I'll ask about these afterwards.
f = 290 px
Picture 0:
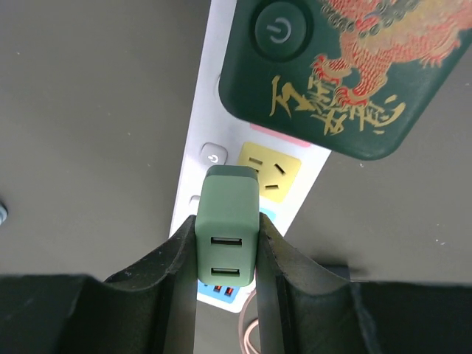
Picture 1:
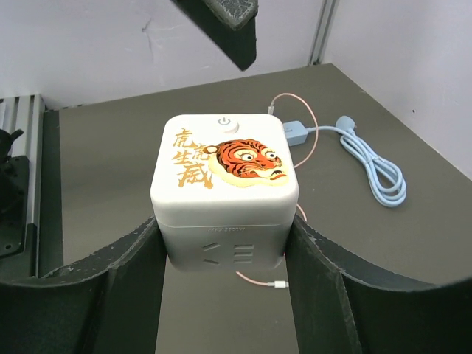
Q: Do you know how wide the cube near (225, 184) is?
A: 5.4 cm.
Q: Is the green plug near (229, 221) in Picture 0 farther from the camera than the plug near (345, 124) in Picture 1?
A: No.
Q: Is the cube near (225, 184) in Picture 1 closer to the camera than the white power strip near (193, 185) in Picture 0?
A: Yes.
